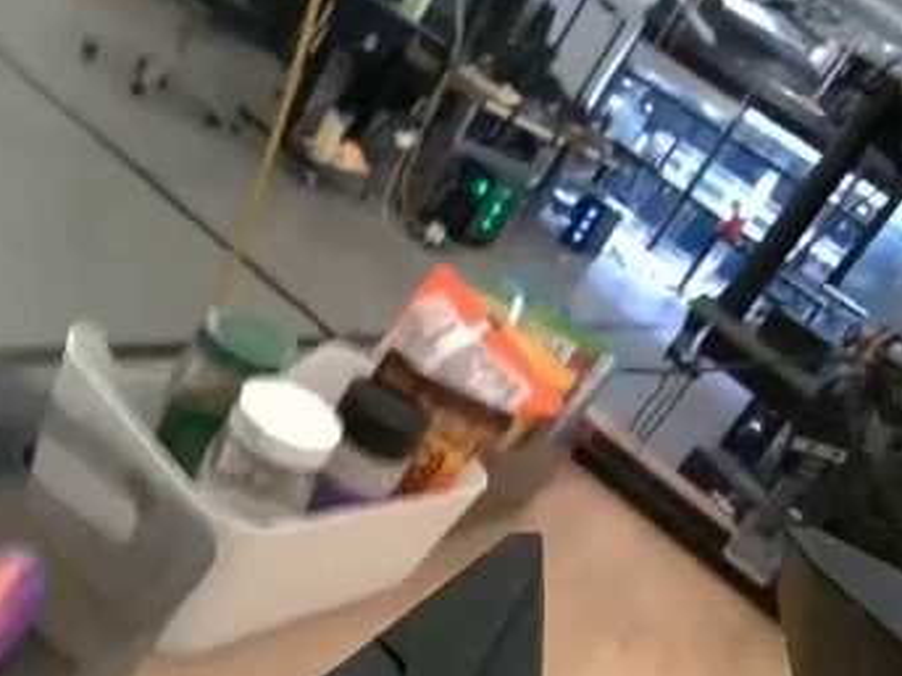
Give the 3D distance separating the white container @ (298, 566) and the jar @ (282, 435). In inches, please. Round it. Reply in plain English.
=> The straight-line distance between the white container @ (298, 566) and the jar @ (282, 435) is 3 inches.
